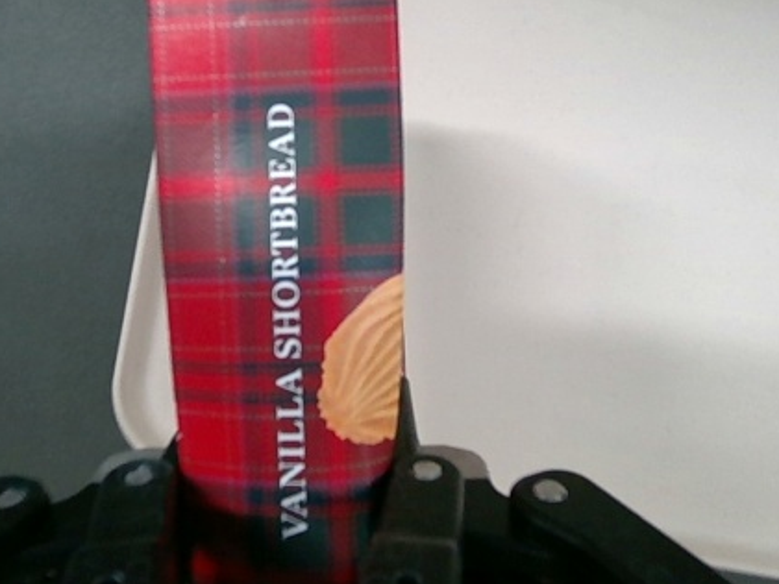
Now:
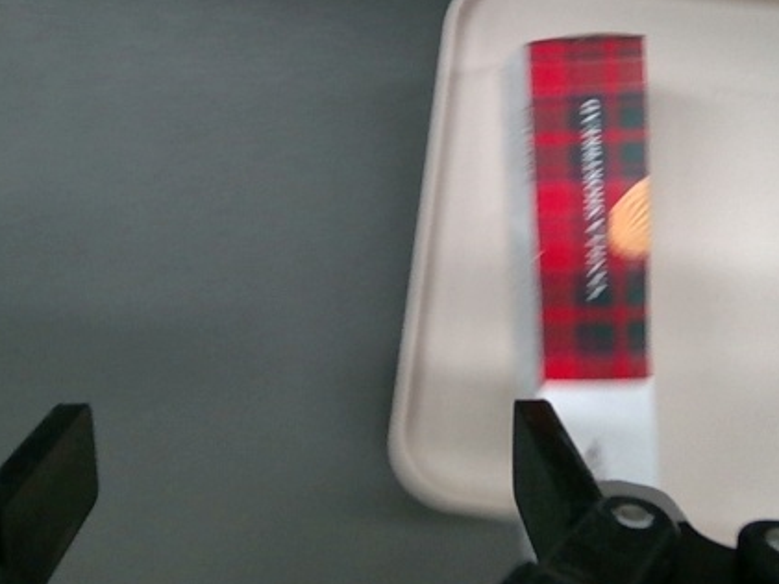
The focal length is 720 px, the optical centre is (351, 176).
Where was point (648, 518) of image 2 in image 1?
on the gripper
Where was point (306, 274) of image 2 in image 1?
[25, 182]
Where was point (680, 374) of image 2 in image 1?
[470, 319]
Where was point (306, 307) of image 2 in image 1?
[22, 223]
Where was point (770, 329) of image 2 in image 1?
[575, 268]
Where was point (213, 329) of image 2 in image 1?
out of view
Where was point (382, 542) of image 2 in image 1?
hidden
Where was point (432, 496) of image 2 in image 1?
hidden
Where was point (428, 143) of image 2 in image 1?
hidden
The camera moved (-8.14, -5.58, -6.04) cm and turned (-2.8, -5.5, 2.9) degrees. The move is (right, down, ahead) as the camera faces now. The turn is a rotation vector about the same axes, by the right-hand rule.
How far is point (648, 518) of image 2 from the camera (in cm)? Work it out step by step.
In image 1: it moves with the camera, so can't triangulate
Estimated depth ≈ 10.1 cm
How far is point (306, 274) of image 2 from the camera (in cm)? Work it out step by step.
In image 1: (25, 182)
Lens distortion: small
With the camera's turn undone = (25, 182) rotated by (2.8, 5.5, -2.9) degrees = (105, 161)
Disparity in x = 105 - 306 = -201 px
Pixels from centre = 105 - 351 = -246 px
Depth = (focal length * move right - pixels from centre * move ahead) / disparity = (720 * (-8.14) - (-246) * (-6.04)) / (-201) = (-5860.8 - 1485.84) / (-201) = -7346.64 / (-201) = 36.6 cm
